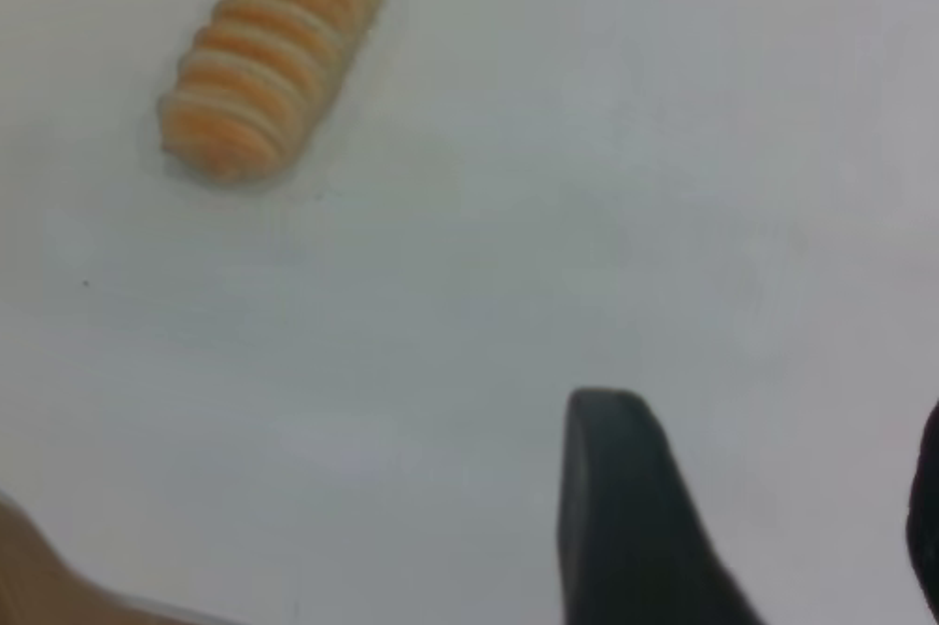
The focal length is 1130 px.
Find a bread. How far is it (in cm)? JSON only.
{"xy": [260, 77], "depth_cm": 46.9}
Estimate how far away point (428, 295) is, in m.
0.470
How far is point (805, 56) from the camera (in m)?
0.551
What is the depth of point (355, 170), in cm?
50.0
